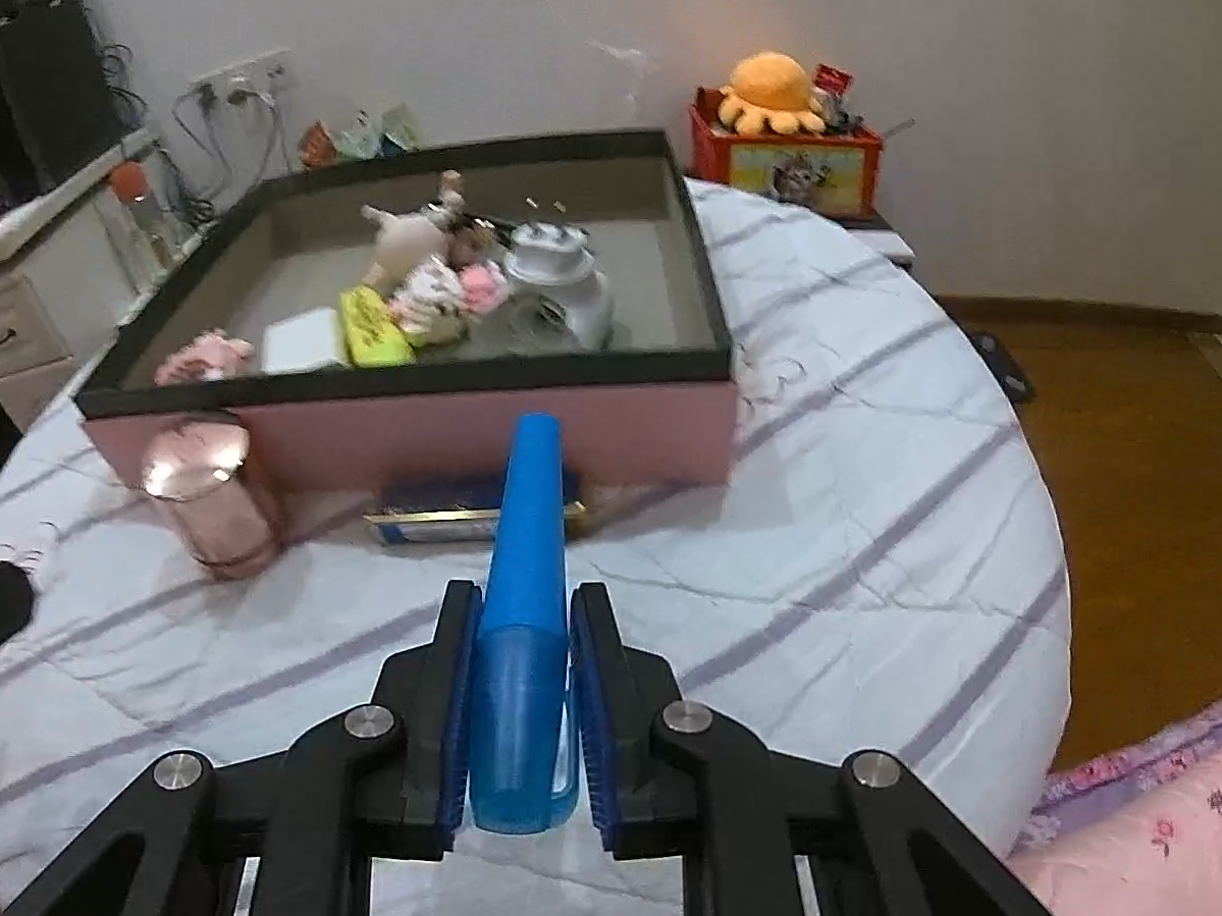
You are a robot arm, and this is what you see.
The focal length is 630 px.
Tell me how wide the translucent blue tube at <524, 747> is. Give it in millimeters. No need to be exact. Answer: 15
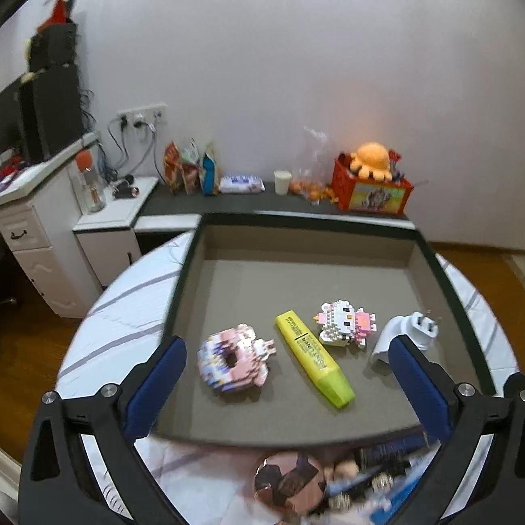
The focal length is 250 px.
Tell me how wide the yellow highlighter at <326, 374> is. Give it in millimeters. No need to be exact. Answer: 25
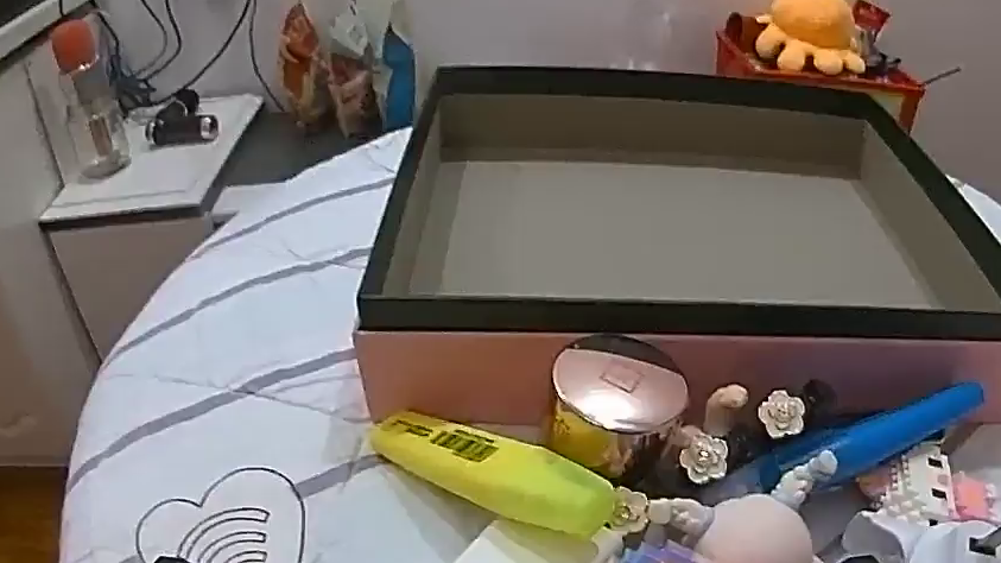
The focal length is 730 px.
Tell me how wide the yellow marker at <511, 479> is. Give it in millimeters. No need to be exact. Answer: 25
